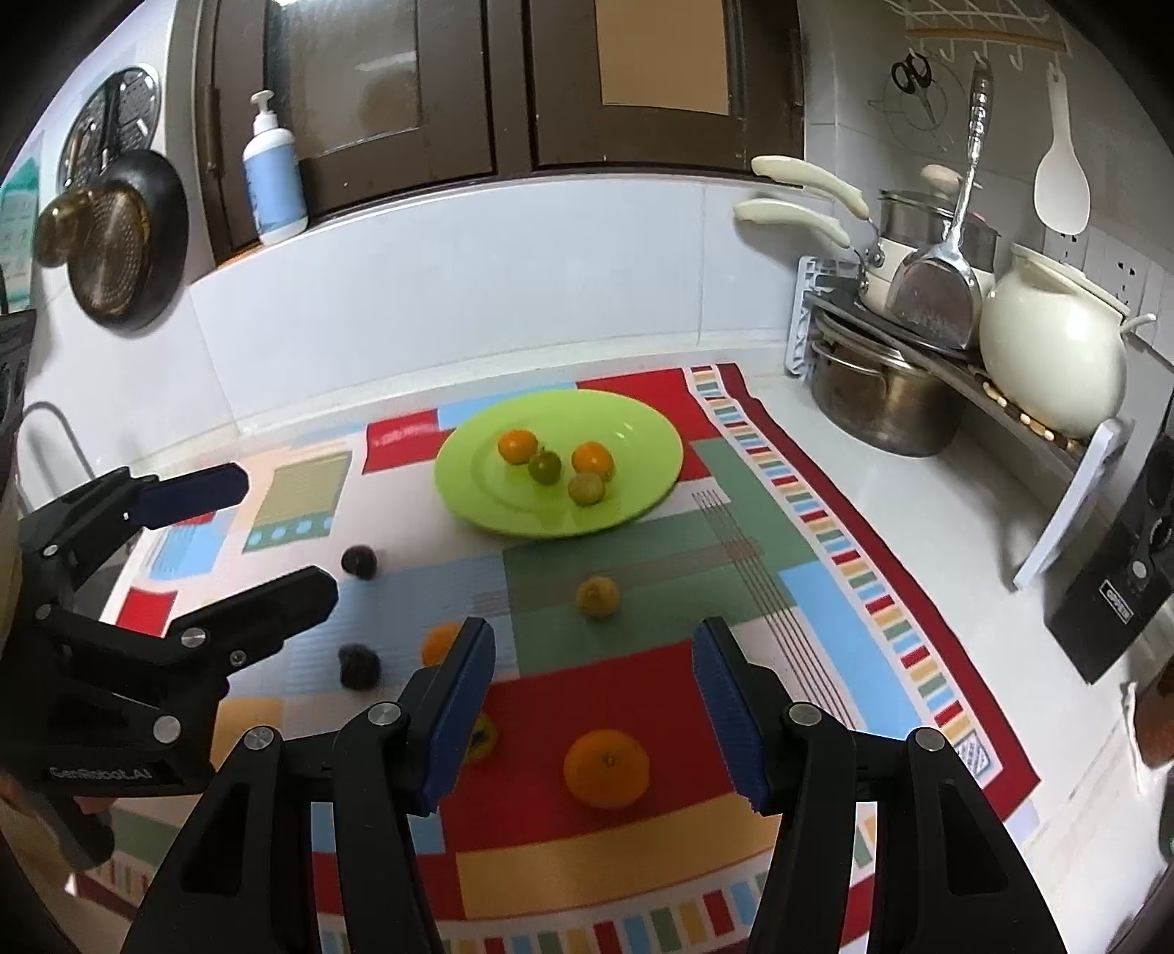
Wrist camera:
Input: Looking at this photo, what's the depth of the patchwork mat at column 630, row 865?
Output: 16.6cm
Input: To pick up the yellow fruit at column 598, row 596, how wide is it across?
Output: 2.8cm
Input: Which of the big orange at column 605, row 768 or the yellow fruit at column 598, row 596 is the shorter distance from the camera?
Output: The big orange
